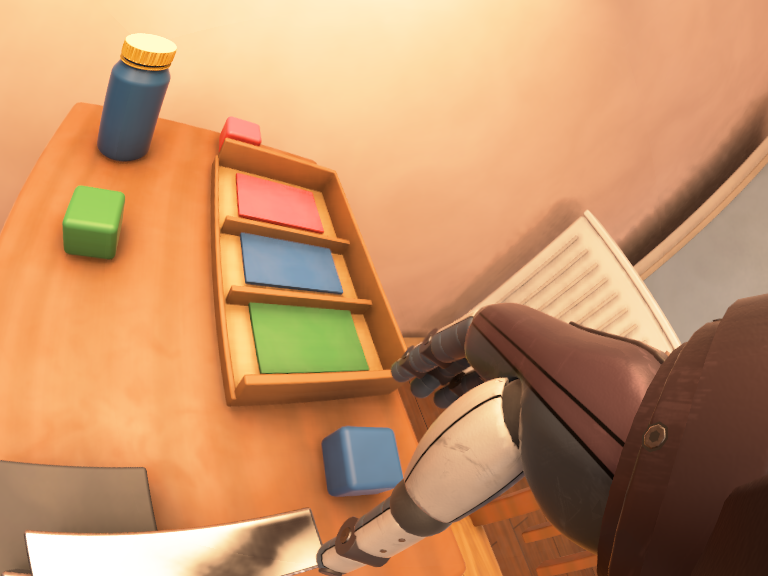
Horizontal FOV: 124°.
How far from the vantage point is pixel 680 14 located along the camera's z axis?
0.51 m

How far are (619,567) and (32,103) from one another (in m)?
0.75

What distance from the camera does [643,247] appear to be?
1.79 metres

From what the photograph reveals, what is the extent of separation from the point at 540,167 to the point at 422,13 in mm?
587

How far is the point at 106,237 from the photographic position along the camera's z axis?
21.7cm

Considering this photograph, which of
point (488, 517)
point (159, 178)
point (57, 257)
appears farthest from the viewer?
point (488, 517)

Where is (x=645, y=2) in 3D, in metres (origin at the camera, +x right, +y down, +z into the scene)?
(0.621, -0.678, 0.483)

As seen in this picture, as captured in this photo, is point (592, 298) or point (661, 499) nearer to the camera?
point (661, 499)

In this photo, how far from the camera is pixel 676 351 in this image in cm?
4.5

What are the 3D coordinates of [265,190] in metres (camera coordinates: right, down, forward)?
(-0.142, -0.117, 0.400)

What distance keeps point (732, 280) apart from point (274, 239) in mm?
1829

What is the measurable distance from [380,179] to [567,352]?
754 millimetres

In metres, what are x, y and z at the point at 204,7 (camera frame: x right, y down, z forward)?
(-0.259, -0.405, 0.354)

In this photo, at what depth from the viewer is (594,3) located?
1.605 feet

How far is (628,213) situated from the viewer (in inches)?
52.64

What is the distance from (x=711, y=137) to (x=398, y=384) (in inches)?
71.52

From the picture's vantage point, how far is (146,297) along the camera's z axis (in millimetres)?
245

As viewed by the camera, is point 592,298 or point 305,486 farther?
point 592,298

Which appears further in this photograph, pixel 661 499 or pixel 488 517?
pixel 488 517

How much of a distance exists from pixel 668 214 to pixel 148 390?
2.27 m

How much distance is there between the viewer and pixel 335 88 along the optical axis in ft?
1.81

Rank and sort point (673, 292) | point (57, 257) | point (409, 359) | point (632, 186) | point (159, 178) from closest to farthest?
point (409, 359) < point (57, 257) < point (159, 178) < point (632, 186) < point (673, 292)

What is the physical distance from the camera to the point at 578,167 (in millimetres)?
954
